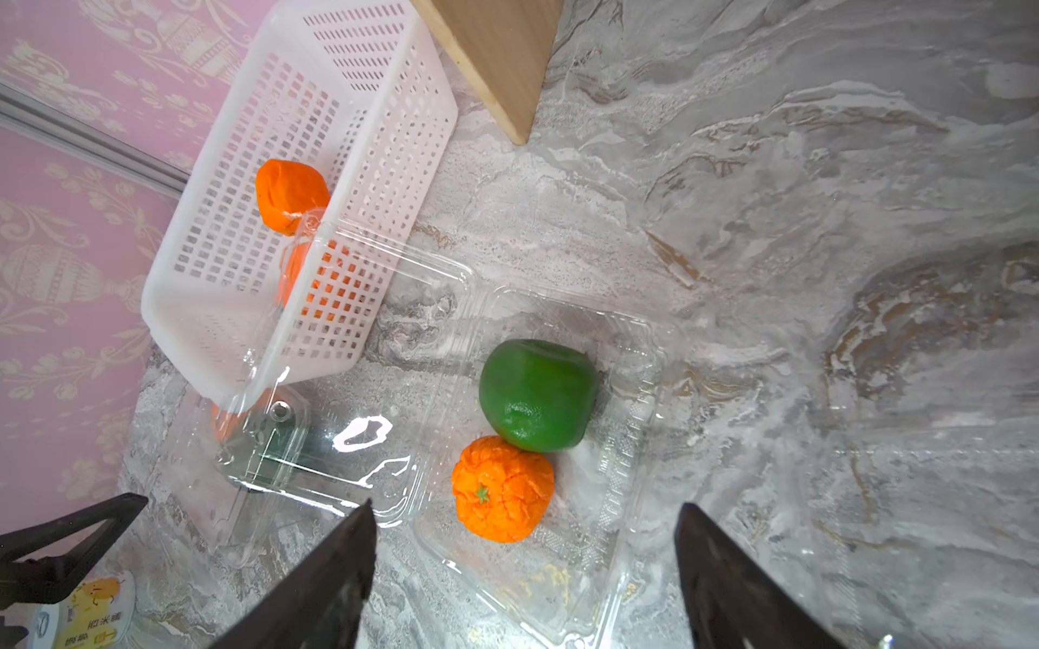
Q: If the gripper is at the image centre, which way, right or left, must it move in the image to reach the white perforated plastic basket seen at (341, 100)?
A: left
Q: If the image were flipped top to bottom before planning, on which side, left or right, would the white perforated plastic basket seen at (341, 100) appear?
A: left
